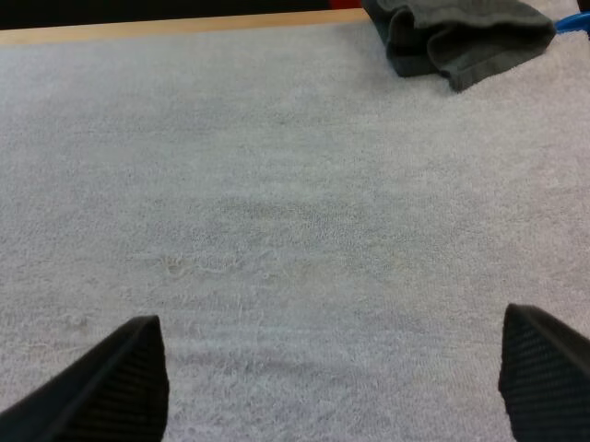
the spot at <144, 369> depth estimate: 100 millimeters
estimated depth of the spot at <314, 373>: 357 millimeters
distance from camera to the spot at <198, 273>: 430 millimeters
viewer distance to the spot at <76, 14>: 781 millimeters
